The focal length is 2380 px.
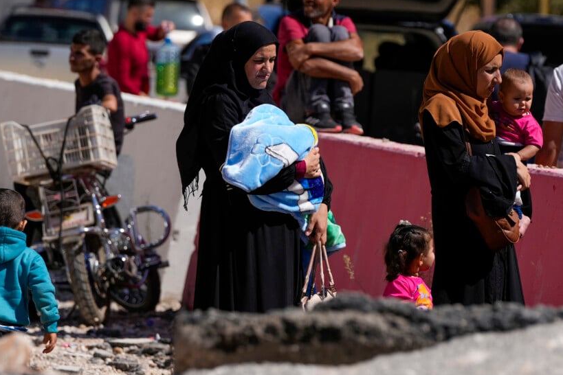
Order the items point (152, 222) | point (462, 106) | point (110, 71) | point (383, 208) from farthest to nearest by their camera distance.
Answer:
point (110, 71), point (152, 222), point (383, 208), point (462, 106)

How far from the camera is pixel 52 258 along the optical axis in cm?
1570

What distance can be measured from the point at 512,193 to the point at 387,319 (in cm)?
277

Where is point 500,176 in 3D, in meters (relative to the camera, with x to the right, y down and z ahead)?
(0.88, -0.04, 9.54)

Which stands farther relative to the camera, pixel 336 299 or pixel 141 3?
pixel 141 3

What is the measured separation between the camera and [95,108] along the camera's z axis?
48.1ft

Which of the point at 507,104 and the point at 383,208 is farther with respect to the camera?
the point at 383,208

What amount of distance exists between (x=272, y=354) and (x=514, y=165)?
3.01 m

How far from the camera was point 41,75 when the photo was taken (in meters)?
32.8

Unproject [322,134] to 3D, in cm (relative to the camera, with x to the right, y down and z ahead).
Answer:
(27, -35, 1582)

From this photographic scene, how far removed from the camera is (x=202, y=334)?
22.7 feet

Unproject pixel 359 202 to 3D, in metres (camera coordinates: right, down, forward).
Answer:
(0.49, 0.10, 14.99)

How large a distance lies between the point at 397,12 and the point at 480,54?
11.8 metres

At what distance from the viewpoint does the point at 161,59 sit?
24.4 metres

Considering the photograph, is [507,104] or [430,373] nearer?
[430,373]

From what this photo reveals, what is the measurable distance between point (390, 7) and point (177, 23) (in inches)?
735

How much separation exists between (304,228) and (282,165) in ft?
1.84

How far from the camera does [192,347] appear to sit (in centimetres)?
692

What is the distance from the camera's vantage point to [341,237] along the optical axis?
10874 millimetres

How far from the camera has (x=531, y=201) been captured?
11.4m

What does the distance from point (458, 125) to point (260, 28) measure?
1113 mm

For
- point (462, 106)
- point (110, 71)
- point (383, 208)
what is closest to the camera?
point (462, 106)

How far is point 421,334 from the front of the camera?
6876mm
